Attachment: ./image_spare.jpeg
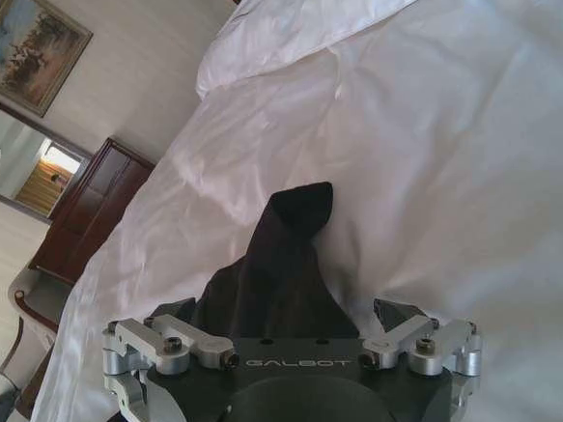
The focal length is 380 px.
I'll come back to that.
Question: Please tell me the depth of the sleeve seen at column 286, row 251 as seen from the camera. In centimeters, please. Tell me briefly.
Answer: 26.7 cm, roughly.

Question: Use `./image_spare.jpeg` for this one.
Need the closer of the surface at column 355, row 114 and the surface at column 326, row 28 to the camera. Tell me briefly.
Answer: Closer: the surface at column 355, row 114

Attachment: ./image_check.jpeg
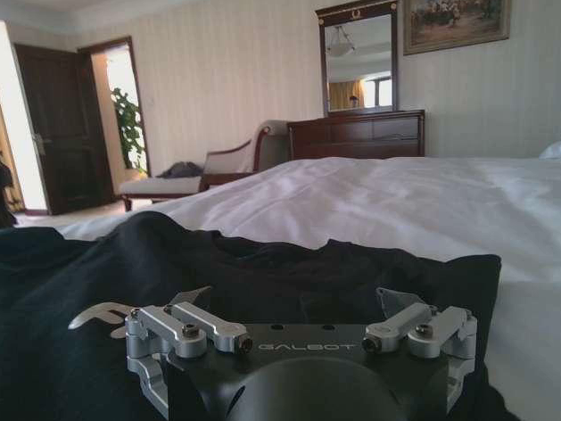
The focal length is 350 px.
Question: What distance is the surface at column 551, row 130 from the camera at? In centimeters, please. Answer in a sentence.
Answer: It's roughly 285.6 cm from the lens.

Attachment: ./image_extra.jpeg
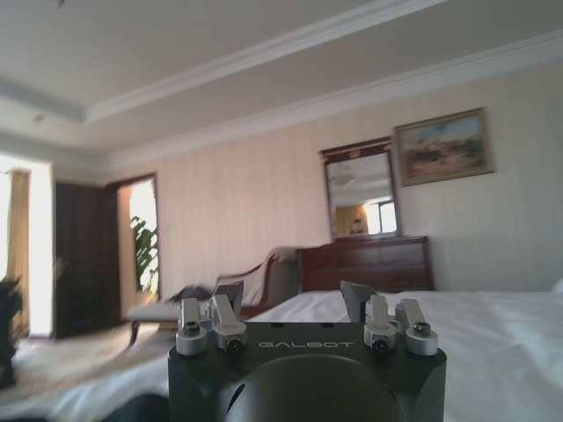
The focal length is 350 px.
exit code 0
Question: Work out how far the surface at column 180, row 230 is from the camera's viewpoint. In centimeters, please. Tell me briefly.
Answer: Estimated at 445.3 cm.

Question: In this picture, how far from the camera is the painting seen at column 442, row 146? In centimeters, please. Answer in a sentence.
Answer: I'd say 326.9 cm.

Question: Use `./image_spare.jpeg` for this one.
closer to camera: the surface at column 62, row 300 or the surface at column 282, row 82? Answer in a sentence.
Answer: The surface at column 282, row 82 is nearer the lens.

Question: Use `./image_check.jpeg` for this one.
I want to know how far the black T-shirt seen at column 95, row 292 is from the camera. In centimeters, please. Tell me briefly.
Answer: Estimated at 30.8 cm.

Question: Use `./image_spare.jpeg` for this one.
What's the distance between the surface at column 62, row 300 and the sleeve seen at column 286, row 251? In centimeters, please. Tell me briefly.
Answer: About 328.5 cm, straight-line.

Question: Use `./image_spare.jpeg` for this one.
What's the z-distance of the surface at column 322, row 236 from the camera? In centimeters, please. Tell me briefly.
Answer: 28.9 cm, roughly.

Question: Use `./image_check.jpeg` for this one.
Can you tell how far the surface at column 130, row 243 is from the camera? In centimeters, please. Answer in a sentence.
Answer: The camera is 40.9 cm from the surface at column 130, row 243.

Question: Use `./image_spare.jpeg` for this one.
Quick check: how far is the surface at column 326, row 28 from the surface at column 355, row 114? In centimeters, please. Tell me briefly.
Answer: About 24.4 cm, straight-line.

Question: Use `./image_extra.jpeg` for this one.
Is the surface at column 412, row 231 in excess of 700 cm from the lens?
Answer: nope

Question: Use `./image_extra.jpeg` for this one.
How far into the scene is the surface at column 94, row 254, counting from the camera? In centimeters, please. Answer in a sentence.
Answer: I'd estimate 471.3 cm.

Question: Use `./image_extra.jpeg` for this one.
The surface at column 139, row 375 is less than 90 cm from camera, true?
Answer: yep

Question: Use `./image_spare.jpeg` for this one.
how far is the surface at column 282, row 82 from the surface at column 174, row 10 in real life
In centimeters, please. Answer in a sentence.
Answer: It's about 312.7 cm.

